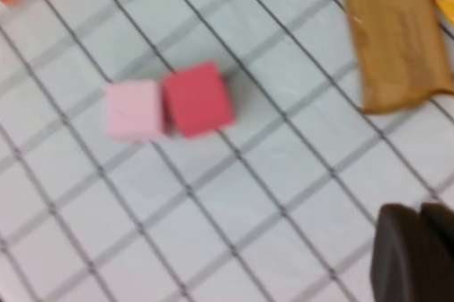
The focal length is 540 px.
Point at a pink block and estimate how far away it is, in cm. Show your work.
Location: (131, 111)
Edges: (131, 80), (135, 140)
Apparent size = √((135 − 131)² + (140 − 80)²) = 60 px
True size ≈ 4.0 cm
Depth = focal length × true size / apparent size = 540 × 4.0 / 60 = 36.0 cm
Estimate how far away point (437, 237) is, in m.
0.10
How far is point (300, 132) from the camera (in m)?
0.37
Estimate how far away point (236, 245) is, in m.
0.36
